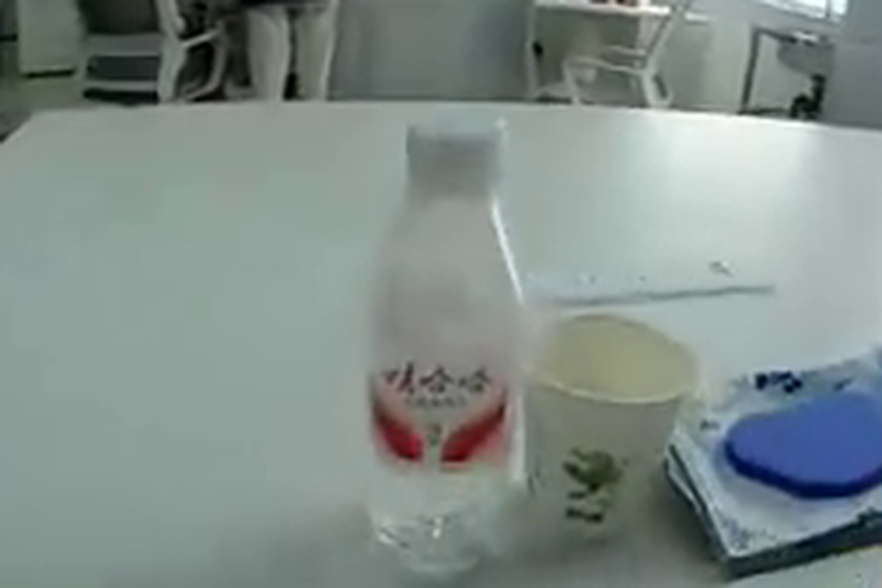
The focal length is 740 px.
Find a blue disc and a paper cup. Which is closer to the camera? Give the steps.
Blue disc: at (824, 449), depth ~ 35.8 cm
Paper cup: at (614, 365), depth ~ 32.1 cm
Depths: 32.1 < 35.8
Closer to the camera: paper cup
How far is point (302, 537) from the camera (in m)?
0.291
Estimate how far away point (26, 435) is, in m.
0.313
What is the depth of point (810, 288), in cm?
58.0
